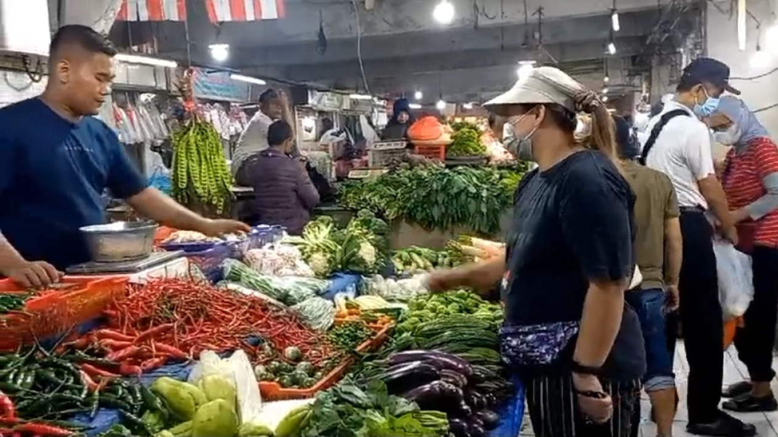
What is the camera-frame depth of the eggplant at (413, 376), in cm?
295.3
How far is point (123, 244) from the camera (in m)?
3.447
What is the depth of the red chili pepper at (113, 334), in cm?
305.1
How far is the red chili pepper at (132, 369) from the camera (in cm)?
283.0
